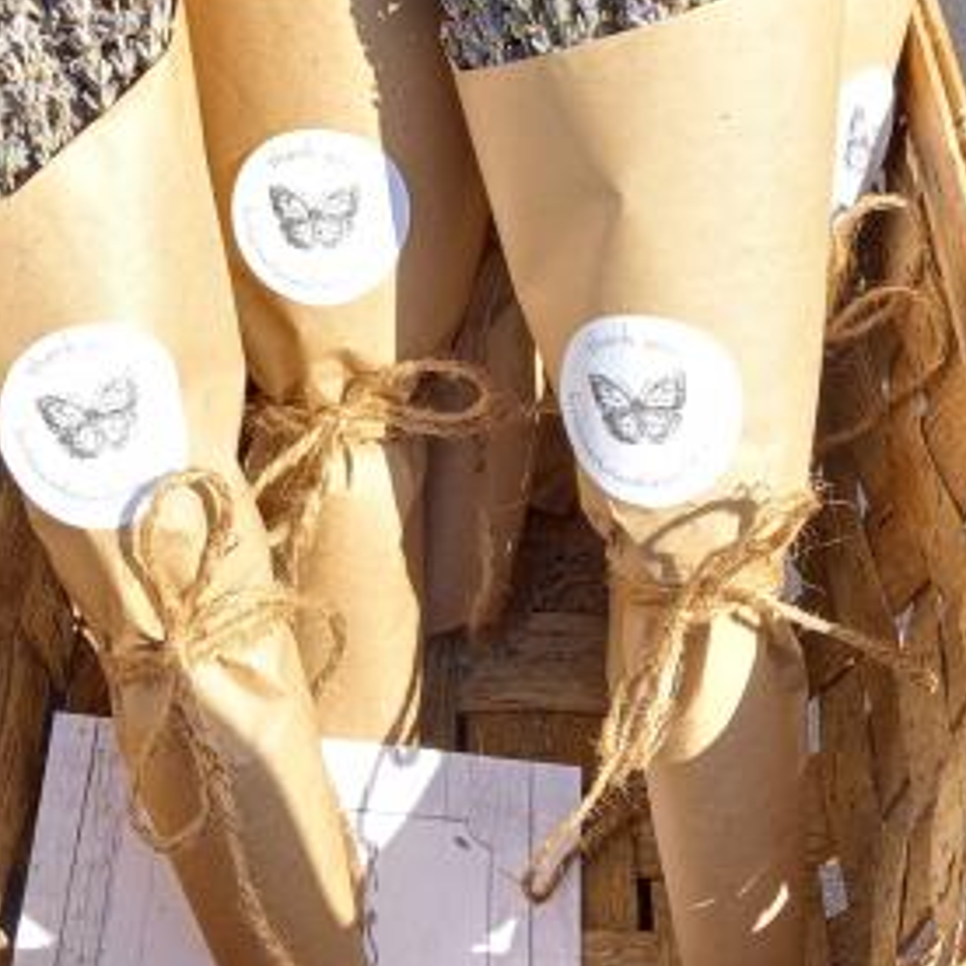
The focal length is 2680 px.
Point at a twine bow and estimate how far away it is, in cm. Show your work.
Location: (677, 642)
Endpoints: (526, 887), (817, 498)
Apparent size = √((817 − 526)² + (887 − 498)²) = 486 px
True size ≈ 11.3 cm
Distance = focal length × true size / apparent size = 2680 × 11.3 / 486 = 62.3 cm
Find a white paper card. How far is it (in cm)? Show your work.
Location: (411, 897)
Endpoints: (26, 897), (579, 904)
Apparent size = √((579 − 26)² + (904 − 897)²) = 553 px
True size ≈ 14.2 cm
Distance = focal length × true size / apparent size = 2680 × 14.2 / 553 = 68.8 cm
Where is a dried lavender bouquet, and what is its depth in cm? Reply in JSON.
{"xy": [652, 204], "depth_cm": 59.6}
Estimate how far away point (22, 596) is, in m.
0.744
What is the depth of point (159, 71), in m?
0.609
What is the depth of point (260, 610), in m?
0.639
